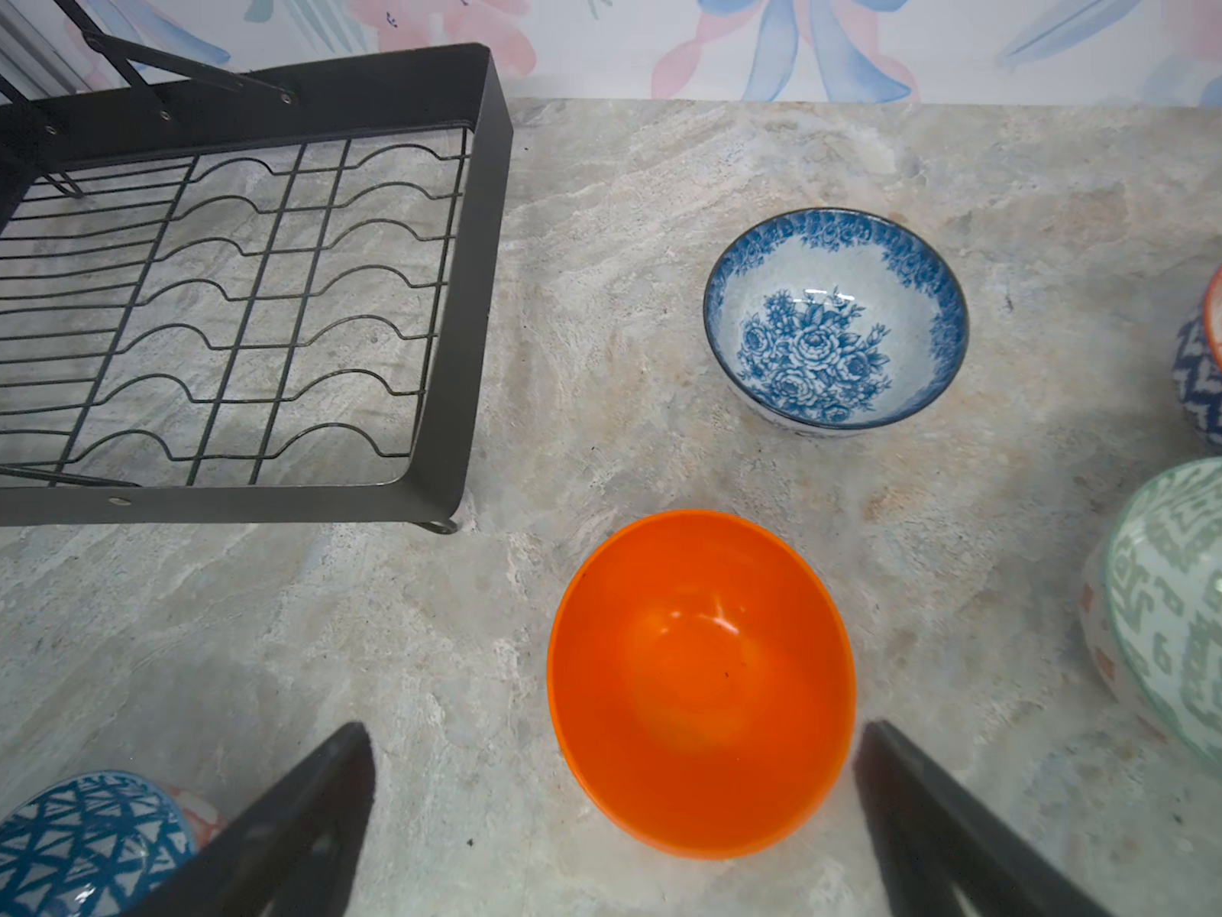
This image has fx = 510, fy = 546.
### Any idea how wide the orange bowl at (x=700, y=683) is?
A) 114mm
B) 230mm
A)

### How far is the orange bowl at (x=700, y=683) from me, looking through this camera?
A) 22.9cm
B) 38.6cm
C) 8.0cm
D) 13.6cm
A)

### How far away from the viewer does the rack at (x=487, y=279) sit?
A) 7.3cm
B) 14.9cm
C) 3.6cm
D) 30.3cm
D)

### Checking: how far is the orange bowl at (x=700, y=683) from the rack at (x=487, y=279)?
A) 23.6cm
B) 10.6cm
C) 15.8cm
A)

